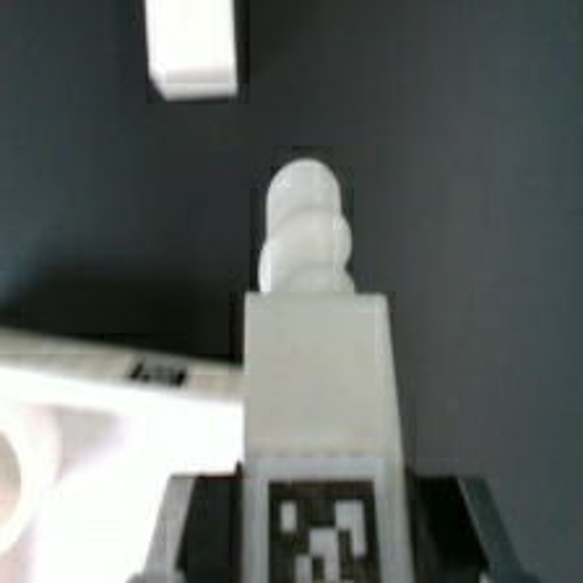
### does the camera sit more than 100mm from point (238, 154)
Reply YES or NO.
YES

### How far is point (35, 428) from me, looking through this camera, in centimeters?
Roughly 17.1cm

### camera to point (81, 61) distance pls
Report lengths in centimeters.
Roughly 17.4cm

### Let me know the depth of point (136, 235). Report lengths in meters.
Roughly 0.180m

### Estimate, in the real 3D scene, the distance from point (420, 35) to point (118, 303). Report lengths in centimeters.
Roughly 15.2cm

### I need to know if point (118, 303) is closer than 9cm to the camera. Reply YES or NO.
NO

